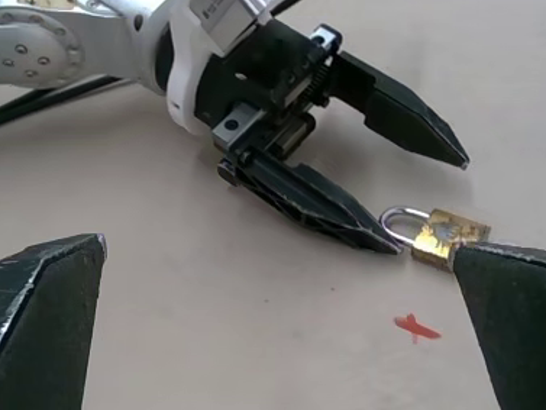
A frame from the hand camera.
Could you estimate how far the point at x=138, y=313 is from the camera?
Looks like 23.2 cm.
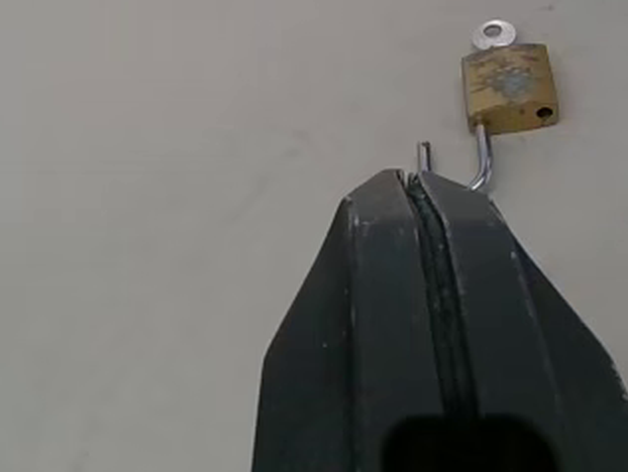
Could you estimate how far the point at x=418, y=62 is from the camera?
Looks like 23.2 cm.
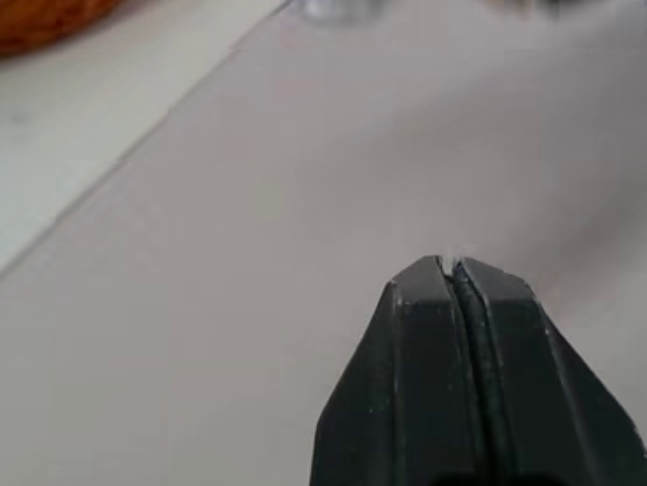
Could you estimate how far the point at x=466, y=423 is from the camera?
Looks like 6.1 cm.
